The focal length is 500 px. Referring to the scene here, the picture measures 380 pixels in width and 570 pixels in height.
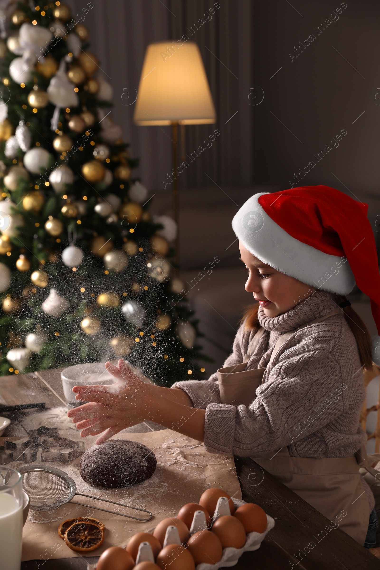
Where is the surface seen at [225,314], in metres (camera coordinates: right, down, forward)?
(0.21, 0.17, 2.91)

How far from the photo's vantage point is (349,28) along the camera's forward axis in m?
2.63

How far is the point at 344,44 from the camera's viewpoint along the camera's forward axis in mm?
2678

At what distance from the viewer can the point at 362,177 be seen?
276 cm

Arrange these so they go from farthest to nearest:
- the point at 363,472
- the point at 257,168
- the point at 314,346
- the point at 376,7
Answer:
1. the point at 257,168
2. the point at 376,7
3. the point at 363,472
4. the point at 314,346

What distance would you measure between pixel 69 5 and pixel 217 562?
10.0ft

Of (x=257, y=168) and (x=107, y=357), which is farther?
(x=257, y=168)

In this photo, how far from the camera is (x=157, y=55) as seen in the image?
2.34 meters

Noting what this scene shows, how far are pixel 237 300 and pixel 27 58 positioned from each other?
1.67 m

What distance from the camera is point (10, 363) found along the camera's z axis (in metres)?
2.15

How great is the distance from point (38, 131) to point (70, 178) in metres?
0.26

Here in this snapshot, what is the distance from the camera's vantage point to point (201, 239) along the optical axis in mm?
3162

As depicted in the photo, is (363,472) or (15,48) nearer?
(363,472)

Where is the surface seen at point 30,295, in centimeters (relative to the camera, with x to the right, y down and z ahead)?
(-70, 4, 219)

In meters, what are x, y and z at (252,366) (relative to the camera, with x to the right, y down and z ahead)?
(0.13, 0.17, 1.06)

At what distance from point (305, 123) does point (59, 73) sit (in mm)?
1653

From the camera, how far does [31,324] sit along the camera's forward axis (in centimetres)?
216

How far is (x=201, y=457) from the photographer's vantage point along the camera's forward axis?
2.77 ft

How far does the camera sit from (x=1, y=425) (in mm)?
913

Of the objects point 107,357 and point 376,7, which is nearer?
point 107,357

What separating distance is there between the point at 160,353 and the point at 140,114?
1135mm

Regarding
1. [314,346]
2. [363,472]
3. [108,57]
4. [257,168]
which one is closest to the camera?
[314,346]

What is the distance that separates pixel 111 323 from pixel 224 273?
1297 mm
